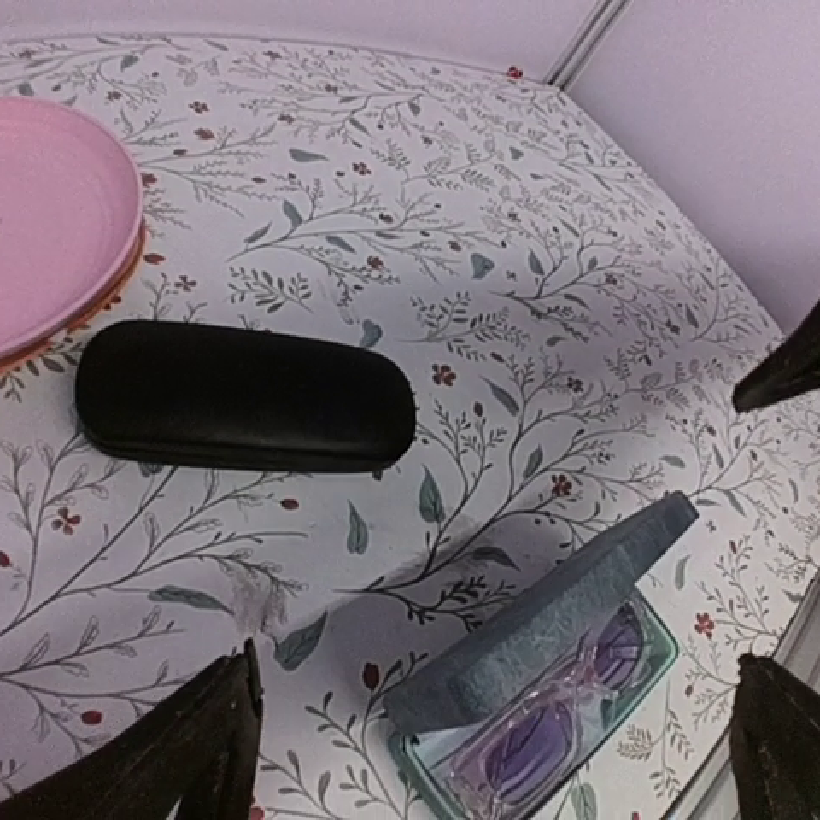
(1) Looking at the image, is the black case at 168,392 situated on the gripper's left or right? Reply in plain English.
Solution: Aligning the TCP with the black case at 168,392 requires a shift to the left.
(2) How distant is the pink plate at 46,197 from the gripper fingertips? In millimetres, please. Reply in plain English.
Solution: From the end effector fingertips to the pink plate at 46,197 it is 328 mm.
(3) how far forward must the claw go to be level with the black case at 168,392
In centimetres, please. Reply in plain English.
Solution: The gripper's remaining advance to be level with the black case at 168,392 is 13.4 cm.
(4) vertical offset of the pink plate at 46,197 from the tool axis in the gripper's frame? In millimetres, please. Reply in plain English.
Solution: The up/down offset of the pink plate at 46,197 from the tool axis, in the gripper frame, is 84 mm up.
